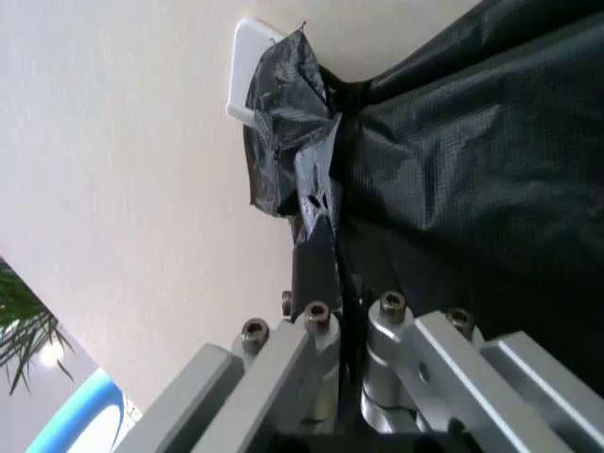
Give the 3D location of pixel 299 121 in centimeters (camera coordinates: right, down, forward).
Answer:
(0.1, -3.4, 12.8)

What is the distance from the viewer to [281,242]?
214mm

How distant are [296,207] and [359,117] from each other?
1.56 inches

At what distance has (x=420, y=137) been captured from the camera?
0.398 feet

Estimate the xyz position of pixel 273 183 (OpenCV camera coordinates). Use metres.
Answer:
(-0.011, -0.015, 0.138)

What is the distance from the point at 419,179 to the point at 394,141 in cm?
1.6

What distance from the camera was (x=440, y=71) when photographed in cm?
12.1

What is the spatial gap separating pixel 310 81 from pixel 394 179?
0.154 feet

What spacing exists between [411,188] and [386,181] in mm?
11

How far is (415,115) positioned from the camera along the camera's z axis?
0.120 m

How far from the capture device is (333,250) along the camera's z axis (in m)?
0.117

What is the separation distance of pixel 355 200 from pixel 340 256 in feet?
0.091

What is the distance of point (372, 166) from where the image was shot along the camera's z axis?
0.131 m

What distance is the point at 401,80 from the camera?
12.6 centimetres

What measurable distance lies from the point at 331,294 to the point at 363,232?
1.36 inches

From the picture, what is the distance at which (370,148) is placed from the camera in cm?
13.0

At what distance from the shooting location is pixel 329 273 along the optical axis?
0.108 meters

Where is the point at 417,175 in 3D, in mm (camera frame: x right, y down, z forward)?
(48, -16, 124)
